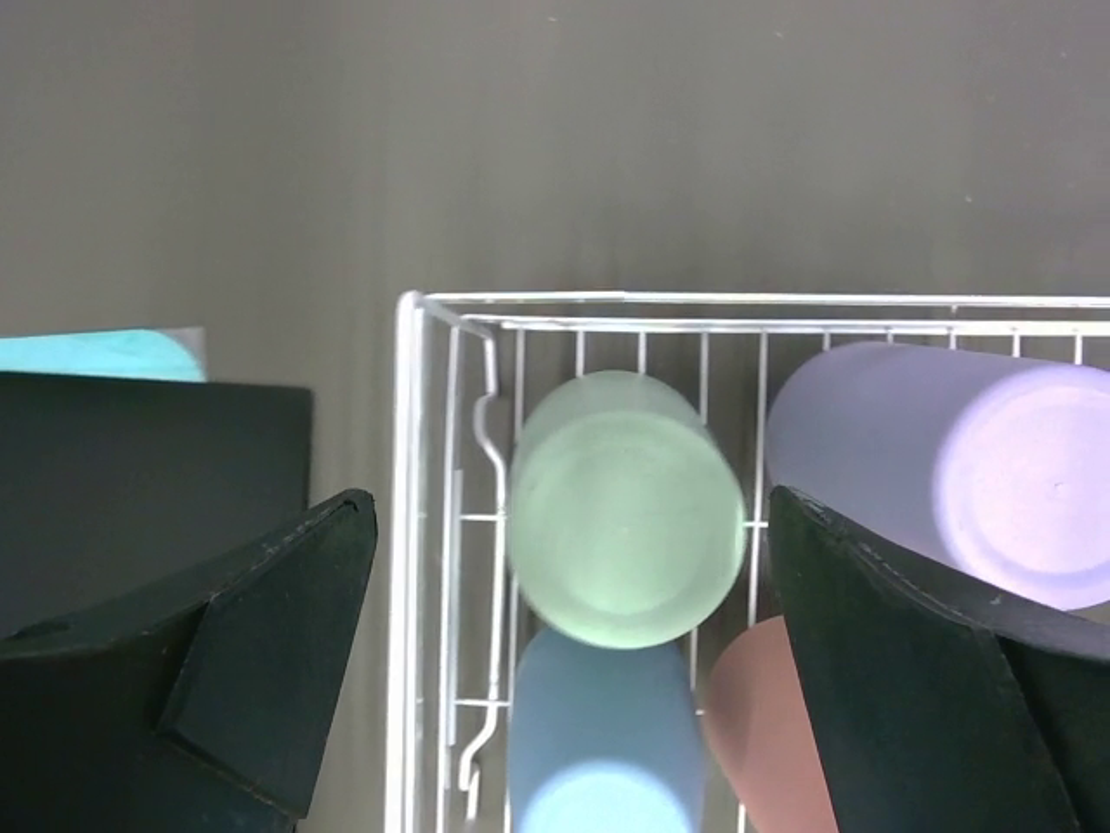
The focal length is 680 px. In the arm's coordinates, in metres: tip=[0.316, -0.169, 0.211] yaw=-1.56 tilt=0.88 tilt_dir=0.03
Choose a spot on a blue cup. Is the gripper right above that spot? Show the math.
Blue cup: at (607, 750)
Going straight down, the gripper lands at: (570, 495)
Gap right in the image ~ 0.009 m
Gap up in the image ~ -0.079 m
Image right, in the arm's axes = (cos(yaw), sin(yaw)) = (cos(-1.56), sin(-1.56)) = (0.011, -1.000)
Image up, in the arm's axes = (-sin(yaw), cos(yaw)) = (1.000, 0.011)
Move = gap right * image right + gap up * image up = 0.009 * (0.011, -1.000) + (-0.079) * (1.000, 0.011) = (-0.079, -0.010) m
Goal = tip + move = (0.316, -0.169) + (-0.079, -0.010) = (0.237, -0.179) m
Length of the move = sqrt((-0.079)**2 + (-0.010)**2) = 0.080 m
Lined up (within 0.02 m)? 0.080 >= 0.02, so no
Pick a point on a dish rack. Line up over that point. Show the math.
Dish rack: at (479, 354)
Going straight down, the gripper lands at: (570, 495)
Gap right in the image ~ -0.051 m
Gap up in the image ~ 0.052 m
Image right, in the arm's axes = (cos(yaw), sin(yaw)) = (cos(-1.56), sin(-1.56)) = (0.011, -1.000)
Image up, in the arm's axes = (-sin(yaw), cos(yaw)) = (1.000, 0.011)
Move = gap right * image right + gap up * image up = -0.051 * (0.011, -1.000) + 0.052 * (1.000, 0.011) = (0.051, 0.052) m
Goal = tip + move = (0.316, -0.169) + (0.051, 0.052) = (0.367, -0.117) m
Length of the move = sqrt(0.051**2 + 0.052**2) = 0.073 m
Lined up before the move (within 0.02 m)? 0.073 >= 0.02, so no
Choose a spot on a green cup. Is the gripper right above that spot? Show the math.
Green cup: at (626, 502)
Going straight down, the gripper lands at: (570, 495)
Gap right in the image ~ 0.013 m
Gap up in the image ~ -0.001 m
Image right, in the arm's axes = (cos(yaw), sin(yaw)) = (cos(-1.56), sin(-1.56)) = (0.011, -1.000)
Image up, in the arm's axes = (-sin(yaw), cos(yaw)) = (1.000, 0.011)
Move = gap right * image right + gap up * image up = 0.013 * (0.011, -1.000) + (-0.001) * (1.000, 0.011) = (-0.001, -0.013) m
Goal = tip + move = (0.316, -0.169) + (-0.001, -0.013) = (0.315, -0.182) m
Length of the move = sqrt((-0.001)**2 + (-0.013)**2) = 0.013 m
Lined up (within 0.02 m)? 0.013 < 0.02, so yes
